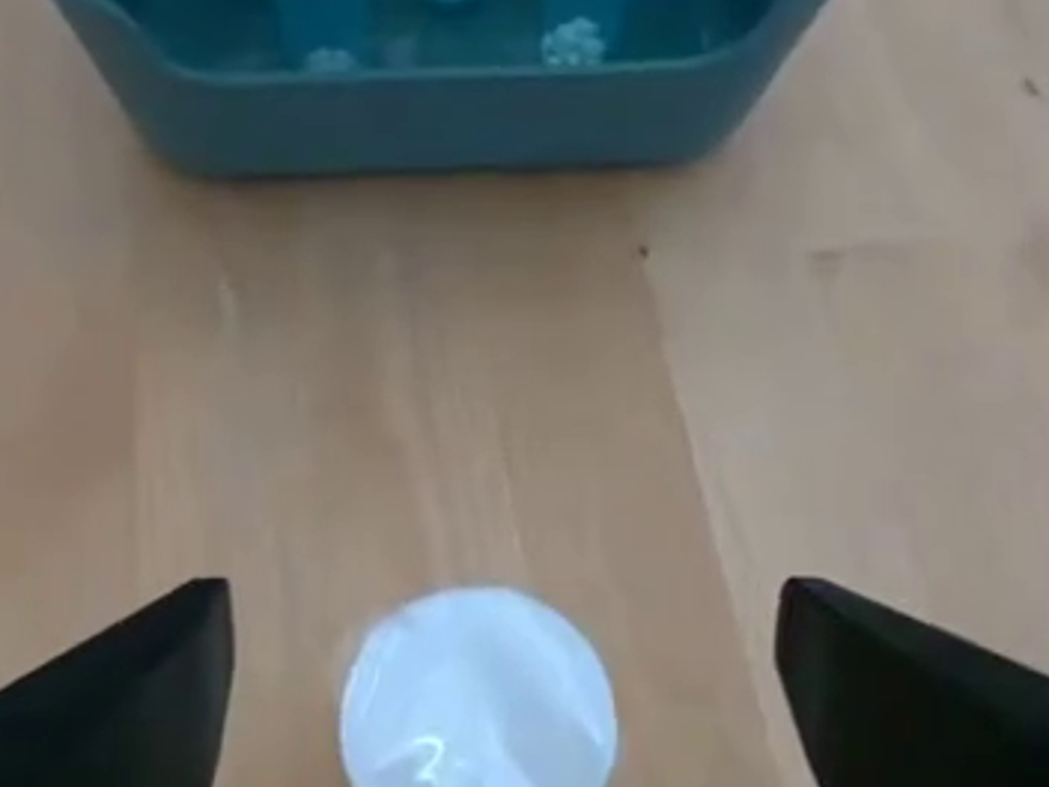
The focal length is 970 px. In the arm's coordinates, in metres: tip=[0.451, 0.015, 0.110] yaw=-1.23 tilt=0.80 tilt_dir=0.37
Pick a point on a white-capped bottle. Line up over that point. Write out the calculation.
White-capped bottle: at (478, 734)
Going straight down, the gripper lands at: (485, 696)
Offset right in the picture ≈ -0.001 m
Offset up in the picture ≈ -0.007 m
Picture right, in the arm's axes = (cos(yaw), sin(yaw)) = (cos(-1.23), sin(-1.23)) = (0.334, -0.942)
Picture up, in the arm's axes = (-sin(yaw), cos(yaw)) = (0.942, 0.334)
Move = offset right × picture right + offset up × picture up = -0.001 × (0.334, -0.942) + (-0.007) × (0.942, 0.334) = (-0.007, -0.001) m
New position = tip + move = (0.451, 0.015) + (-0.007, -0.001) = (0.444, 0.014) m
Length of the move = √((-0.007)² + (-0.001)²) = 0.007 m
Lined up before the move (within 0.02 m)? 0.007 < 0.02, so yes
